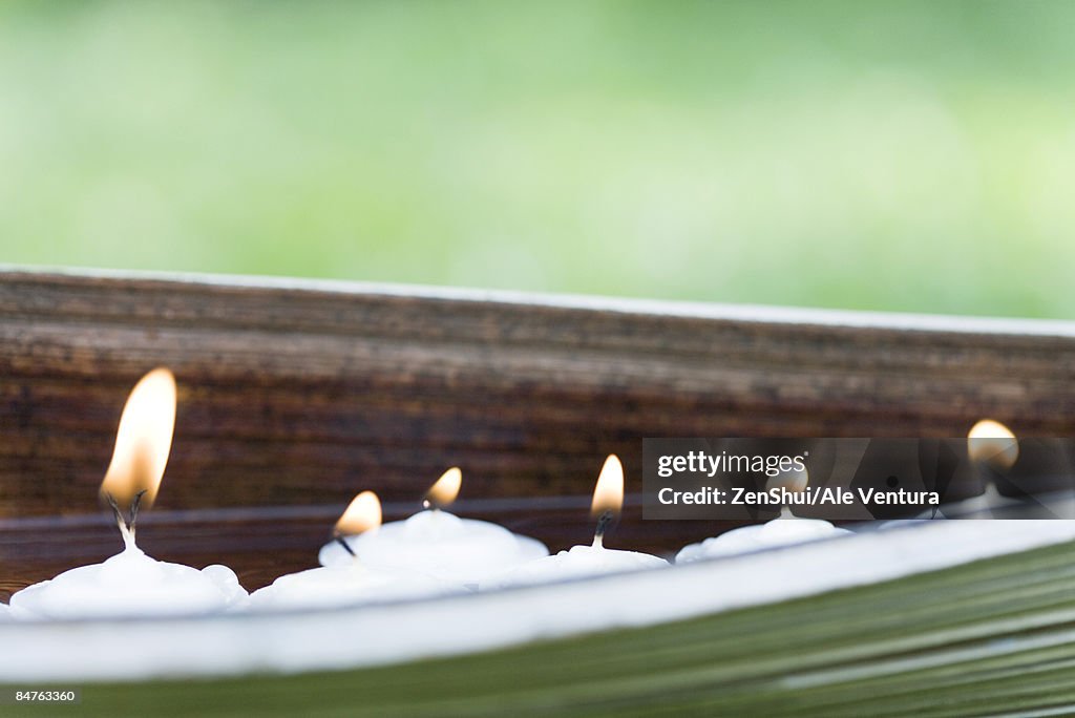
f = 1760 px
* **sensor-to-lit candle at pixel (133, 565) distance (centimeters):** 30.0
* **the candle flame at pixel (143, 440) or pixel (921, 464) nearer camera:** candle flame at pixel (143, 440)
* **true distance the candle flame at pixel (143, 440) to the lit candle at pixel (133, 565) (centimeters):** 2.7
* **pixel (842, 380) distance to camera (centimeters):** 40.1
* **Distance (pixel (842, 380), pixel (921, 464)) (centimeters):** 2.6
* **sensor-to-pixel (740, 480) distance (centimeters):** 38.8
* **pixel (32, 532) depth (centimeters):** 37.2
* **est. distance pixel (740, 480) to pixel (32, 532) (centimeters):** 15.2
